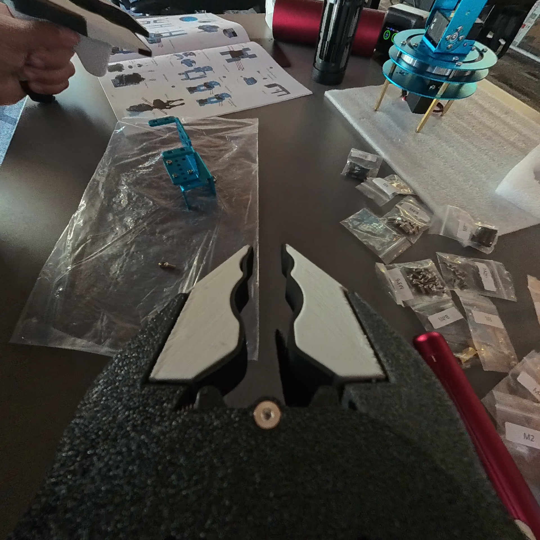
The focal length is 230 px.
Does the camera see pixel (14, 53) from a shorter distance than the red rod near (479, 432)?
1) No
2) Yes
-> 1) No
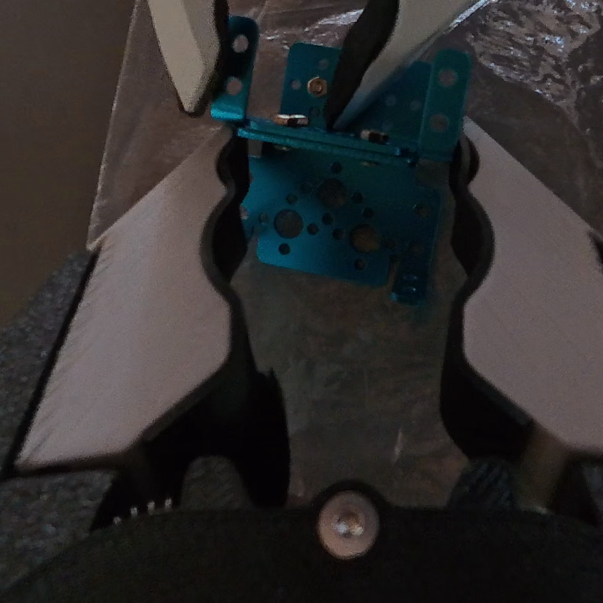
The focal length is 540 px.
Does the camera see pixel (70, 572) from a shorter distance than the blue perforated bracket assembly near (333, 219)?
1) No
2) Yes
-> 2) Yes
